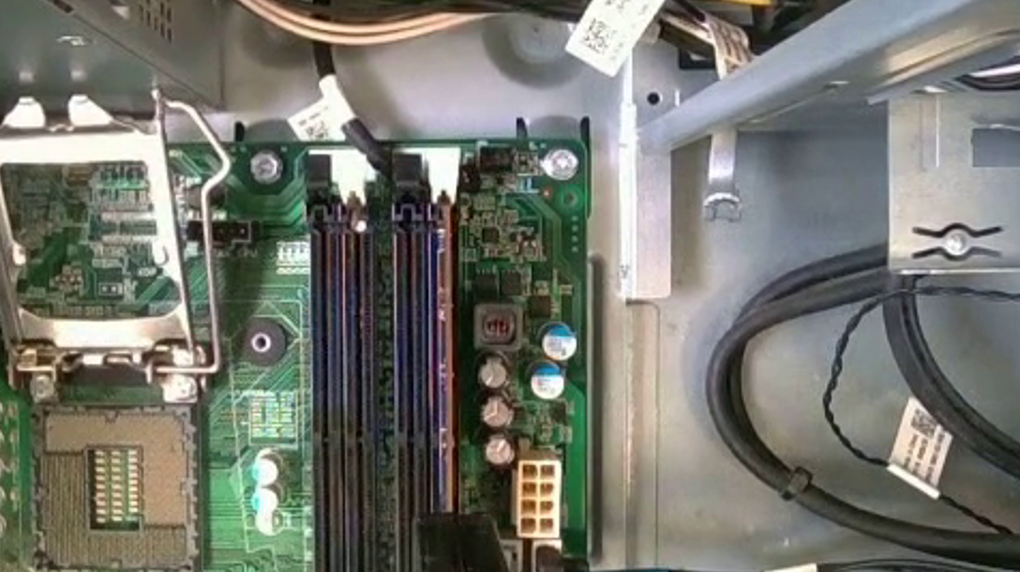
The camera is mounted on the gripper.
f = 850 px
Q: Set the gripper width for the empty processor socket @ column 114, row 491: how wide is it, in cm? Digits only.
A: 3.9
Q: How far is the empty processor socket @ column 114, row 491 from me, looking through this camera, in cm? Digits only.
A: 21.4
